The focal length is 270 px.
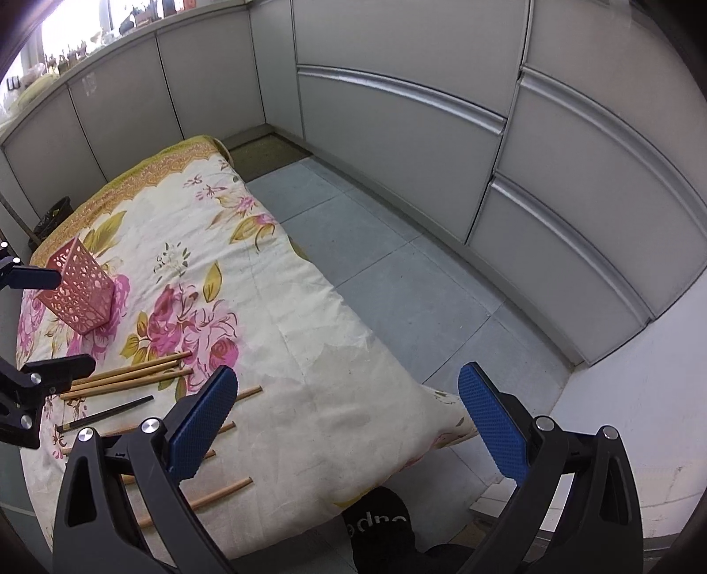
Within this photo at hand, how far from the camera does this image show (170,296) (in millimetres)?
262

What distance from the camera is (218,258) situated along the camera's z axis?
0.291 meters

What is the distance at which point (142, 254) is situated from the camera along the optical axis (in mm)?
311

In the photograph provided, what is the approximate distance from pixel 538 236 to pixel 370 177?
0.511m

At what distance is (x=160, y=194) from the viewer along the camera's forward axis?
39.5 centimetres

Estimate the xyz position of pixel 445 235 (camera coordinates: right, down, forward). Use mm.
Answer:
(246, -145, 656)

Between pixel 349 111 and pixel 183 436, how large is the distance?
80.4cm

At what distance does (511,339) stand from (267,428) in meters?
0.584

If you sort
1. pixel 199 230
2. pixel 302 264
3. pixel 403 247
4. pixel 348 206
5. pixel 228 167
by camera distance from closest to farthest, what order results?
pixel 302 264 → pixel 199 230 → pixel 228 167 → pixel 403 247 → pixel 348 206

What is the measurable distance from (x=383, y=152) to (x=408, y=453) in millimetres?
681

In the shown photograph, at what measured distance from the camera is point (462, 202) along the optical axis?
21.26 inches

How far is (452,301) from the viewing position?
0.624 metres

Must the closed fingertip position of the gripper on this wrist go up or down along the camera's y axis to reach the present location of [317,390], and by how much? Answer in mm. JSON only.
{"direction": "down", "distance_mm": 42}

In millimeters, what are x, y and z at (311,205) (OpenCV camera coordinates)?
(-118, -277, 834)

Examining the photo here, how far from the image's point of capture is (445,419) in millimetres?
199

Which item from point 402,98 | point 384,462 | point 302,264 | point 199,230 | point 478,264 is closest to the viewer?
point 384,462

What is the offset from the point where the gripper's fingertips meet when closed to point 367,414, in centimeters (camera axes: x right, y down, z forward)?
(1.3, 5.7, 6.4)

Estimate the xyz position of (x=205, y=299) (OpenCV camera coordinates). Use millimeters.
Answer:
(-153, 8, 262)

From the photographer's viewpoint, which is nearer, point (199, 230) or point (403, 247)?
point (199, 230)

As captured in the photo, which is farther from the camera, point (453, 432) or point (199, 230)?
point (199, 230)

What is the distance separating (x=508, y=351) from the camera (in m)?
0.545

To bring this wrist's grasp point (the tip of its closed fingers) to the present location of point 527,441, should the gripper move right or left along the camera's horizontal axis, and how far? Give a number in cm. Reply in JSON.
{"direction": "right", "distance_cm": 5.2}

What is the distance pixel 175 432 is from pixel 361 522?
43.6 centimetres

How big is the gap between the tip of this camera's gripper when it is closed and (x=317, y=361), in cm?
9.7

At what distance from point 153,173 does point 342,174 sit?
657 millimetres

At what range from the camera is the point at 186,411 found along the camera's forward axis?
73mm

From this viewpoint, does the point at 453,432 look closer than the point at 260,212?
Yes
